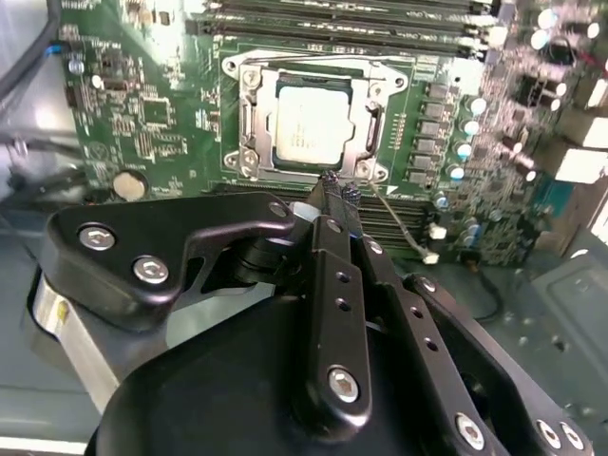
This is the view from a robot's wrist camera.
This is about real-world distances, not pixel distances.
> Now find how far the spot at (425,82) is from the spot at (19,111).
25.1 cm
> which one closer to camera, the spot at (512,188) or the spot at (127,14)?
The spot at (127,14)
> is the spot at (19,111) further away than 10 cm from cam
Yes
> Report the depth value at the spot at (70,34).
20.2 cm
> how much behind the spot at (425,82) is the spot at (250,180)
3.4 cm
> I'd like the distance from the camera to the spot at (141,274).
7.0 cm
